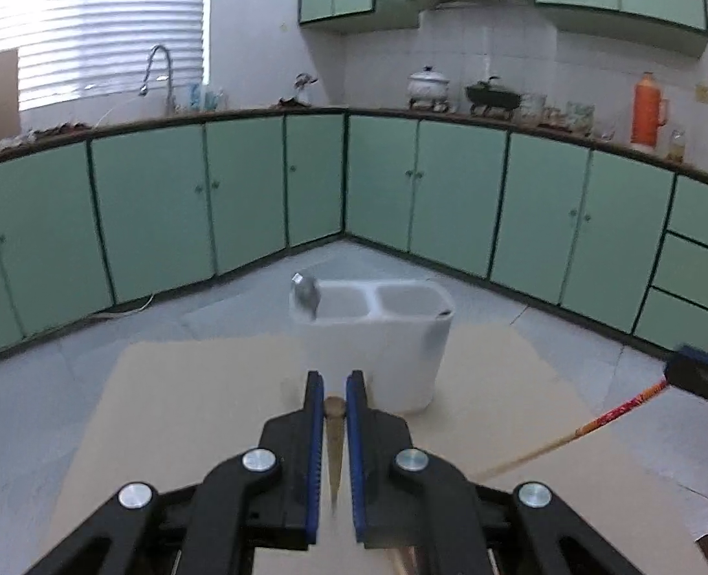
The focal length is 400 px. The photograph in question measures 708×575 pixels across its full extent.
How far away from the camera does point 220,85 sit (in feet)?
6.511

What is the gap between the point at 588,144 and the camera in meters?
1.281

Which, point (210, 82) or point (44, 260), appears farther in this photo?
point (210, 82)

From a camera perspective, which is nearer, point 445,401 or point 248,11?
point 445,401

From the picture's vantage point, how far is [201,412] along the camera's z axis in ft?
1.271

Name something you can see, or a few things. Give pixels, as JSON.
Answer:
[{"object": "plain wooden chopstick", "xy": [335, 434]}]

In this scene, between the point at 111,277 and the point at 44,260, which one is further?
the point at 111,277

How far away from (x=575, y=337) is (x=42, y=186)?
2147 mm

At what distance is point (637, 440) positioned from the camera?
3.119 feet

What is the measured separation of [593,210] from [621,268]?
258 mm

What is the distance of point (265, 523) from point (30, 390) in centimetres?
147.1

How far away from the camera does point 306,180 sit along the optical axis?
201.8cm

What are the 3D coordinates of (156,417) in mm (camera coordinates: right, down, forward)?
(-209, 139, 372)

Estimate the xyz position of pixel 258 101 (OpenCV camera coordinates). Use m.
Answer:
(-0.574, -1.145, 2.206)

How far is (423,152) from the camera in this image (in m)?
1.826

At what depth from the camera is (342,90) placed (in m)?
2.671

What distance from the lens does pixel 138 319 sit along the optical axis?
1468 mm

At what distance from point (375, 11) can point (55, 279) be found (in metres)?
2.051
